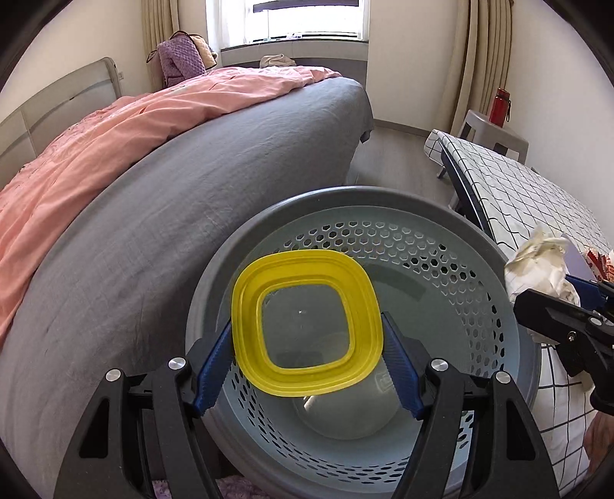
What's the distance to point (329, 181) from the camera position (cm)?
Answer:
around 51.2 centimeters
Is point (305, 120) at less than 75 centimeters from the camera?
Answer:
yes
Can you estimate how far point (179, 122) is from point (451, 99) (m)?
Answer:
around 1.793 meters
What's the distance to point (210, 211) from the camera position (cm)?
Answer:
around 21.1 centimeters
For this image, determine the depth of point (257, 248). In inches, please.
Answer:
around 7.8 inches
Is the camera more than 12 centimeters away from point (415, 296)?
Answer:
yes
